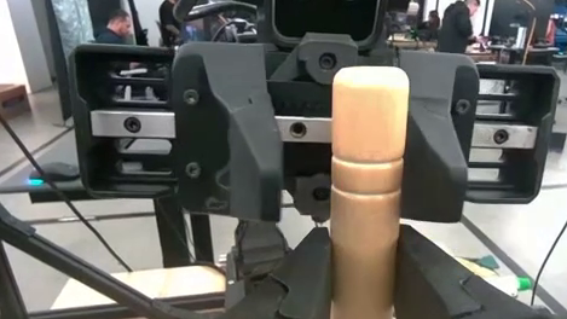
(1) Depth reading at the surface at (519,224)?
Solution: 100.4 inches
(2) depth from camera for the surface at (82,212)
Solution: 114.6 inches
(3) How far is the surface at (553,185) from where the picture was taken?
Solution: 121.7 inches
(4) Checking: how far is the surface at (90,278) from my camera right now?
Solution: 22.4 inches
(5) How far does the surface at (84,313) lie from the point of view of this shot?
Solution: 25.6 inches
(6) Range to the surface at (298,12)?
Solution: 6.5 inches
